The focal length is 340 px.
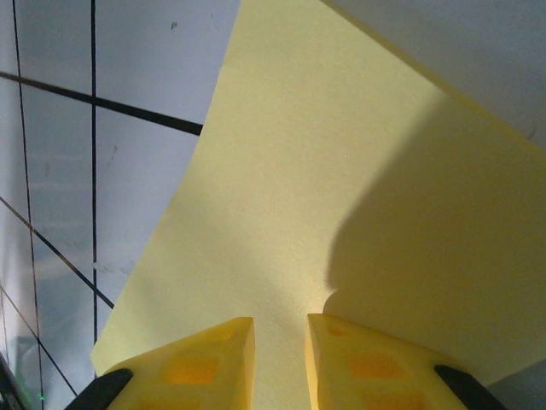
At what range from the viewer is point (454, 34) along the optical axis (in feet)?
0.204

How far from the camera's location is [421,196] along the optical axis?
6.8 cm

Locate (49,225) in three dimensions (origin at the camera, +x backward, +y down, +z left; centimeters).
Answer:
(-21.5, 1.1, 14.4)

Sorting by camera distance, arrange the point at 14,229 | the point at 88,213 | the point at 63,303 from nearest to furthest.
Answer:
the point at 88,213
the point at 63,303
the point at 14,229

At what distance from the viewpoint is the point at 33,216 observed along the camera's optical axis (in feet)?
0.768

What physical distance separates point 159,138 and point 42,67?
117 mm

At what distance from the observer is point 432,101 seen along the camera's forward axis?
0.064m

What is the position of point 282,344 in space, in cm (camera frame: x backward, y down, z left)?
(-9.9, 4.0, -0.3)

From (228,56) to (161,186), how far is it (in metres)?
0.056

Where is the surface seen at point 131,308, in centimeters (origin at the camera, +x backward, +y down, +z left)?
(-15.2, 4.5, 6.4)

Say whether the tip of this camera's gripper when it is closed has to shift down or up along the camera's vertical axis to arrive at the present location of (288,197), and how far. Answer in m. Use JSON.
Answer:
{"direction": "up", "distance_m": 0.037}

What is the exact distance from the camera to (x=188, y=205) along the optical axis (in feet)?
0.385

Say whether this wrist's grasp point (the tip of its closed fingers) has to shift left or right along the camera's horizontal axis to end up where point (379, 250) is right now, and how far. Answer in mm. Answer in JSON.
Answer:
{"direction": "right", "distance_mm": 22}

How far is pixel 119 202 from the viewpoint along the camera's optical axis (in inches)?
6.01

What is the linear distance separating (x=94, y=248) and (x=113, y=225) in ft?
0.095

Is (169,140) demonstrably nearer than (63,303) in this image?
Yes

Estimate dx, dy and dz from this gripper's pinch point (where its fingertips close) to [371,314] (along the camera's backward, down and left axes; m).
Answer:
(0.014, -0.009, -0.021)

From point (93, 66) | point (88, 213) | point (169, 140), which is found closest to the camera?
point (169, 140)

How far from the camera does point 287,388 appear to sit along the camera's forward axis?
0.101 meters

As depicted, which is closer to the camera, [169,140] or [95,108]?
[169,140]

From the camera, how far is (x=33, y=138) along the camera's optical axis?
0.211m

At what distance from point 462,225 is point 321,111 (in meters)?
0.039

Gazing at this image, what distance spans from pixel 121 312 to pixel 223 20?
13.4 centimetres

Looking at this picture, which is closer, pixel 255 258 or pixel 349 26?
pixel 349 26

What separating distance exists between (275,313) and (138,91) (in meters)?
0.097

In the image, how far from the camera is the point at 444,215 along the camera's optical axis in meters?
0.066

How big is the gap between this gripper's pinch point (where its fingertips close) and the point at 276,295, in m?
0.010
